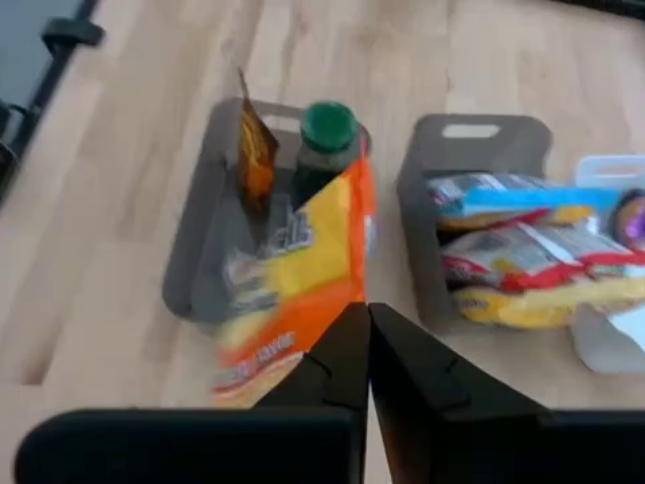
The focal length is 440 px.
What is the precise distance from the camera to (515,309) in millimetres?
277

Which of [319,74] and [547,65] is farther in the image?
[547,65]

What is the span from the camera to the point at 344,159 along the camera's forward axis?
35.5cm

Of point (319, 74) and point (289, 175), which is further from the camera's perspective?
point (319, 74)

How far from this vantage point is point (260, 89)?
0.48m

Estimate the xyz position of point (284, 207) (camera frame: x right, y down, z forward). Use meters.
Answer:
(-0.038, -0.034, 0.429)

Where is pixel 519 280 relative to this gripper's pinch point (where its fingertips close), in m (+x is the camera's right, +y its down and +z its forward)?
(0.122, 0.007, 0.182)

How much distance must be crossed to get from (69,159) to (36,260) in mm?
105

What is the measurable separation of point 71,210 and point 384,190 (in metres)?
0.30

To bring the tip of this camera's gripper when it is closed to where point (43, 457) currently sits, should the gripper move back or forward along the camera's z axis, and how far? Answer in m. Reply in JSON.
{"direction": "back", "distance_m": 0.073}

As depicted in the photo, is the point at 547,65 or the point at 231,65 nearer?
the point at 231,65

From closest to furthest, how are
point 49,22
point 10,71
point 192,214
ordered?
point 192,214
point 49,22
point 10,71

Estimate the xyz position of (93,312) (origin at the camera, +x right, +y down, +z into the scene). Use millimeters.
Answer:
(-194, 60, 366)

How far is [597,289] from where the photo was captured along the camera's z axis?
28.9cm

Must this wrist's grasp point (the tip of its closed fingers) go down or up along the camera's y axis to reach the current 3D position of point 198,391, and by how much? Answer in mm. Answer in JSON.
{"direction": "down", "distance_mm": 103}

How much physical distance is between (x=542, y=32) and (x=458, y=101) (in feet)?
0.63

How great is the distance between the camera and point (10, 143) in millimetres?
410

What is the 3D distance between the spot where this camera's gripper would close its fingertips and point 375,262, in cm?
31.5

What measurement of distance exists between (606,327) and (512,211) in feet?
0.47

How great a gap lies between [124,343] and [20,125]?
0.25m

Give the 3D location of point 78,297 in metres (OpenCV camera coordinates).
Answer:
(-0.209, 0.048, 0.370)

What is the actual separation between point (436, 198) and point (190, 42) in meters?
0.34

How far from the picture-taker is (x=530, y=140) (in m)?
0.42

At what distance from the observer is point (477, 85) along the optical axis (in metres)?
0.53

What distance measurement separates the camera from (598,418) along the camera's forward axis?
34 mm

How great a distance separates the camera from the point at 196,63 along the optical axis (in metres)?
0.49

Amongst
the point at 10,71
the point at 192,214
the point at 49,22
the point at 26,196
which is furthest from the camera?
the point at 10,71
